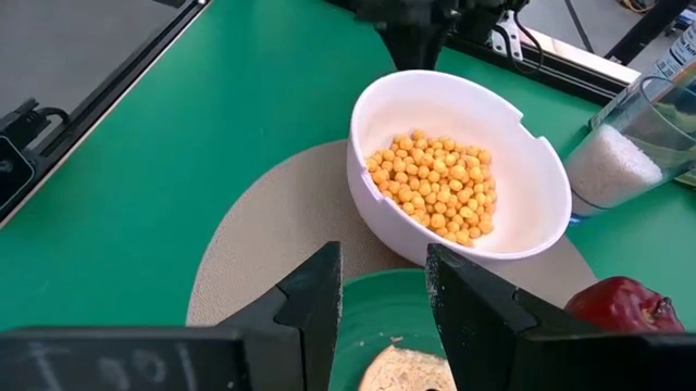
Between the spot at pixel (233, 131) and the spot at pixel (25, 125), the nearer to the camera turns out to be the spot at pixel (25, 125).
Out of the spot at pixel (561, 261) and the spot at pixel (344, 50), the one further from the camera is the spot at pixel (344, 50).
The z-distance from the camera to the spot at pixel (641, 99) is 29.2 cm.
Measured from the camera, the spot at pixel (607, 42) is 302.2 cm away.
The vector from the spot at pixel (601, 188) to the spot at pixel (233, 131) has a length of 36.4 cm.
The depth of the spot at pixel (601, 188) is 33.9 cm.
